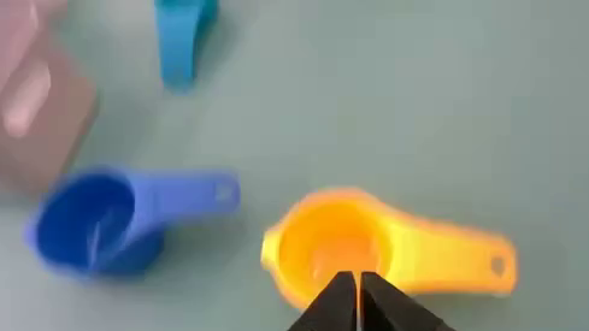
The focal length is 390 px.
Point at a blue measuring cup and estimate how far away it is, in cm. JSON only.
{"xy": [110, 211], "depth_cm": 29.6}
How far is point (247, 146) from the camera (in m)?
0.311
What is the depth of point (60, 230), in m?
0.272
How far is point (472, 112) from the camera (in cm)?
28.7
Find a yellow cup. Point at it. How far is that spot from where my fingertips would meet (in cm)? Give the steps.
Where the fingertips would meet: pixel (357, 288), depth ≈ 11.0 cm
Yellow cup: pixel (340, 232), depth ≈ 25.6 cm
Forward = object depth - fingertip depth = 25.6 - 11.0 = 14.6 cm
Right of the fingertips ≈ 0.2 cm
Down from the fingertips ≈ -1.1 cm
Straight-line distance = sqrt(forward^2 + right^2 + down^2) = sqrt(14.6^2 + 0.2^2 + (-1.1)^2) = 14.6 cm
